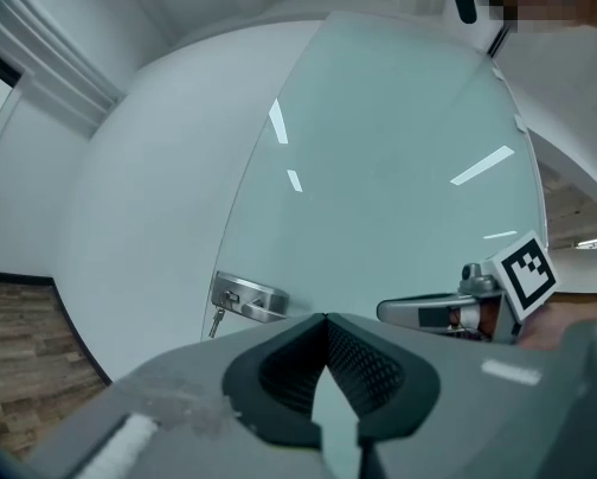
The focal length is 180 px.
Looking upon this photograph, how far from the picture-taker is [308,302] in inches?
14.33

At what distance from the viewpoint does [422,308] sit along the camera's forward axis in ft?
0.54

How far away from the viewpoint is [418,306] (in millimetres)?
167

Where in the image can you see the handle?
[249,298]

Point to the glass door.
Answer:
(385,189)

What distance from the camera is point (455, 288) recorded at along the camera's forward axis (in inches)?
12.24

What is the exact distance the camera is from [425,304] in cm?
16.3

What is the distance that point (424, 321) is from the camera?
159 millimetres

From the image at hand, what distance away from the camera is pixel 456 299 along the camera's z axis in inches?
5.68

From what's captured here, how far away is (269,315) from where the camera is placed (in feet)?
1.16
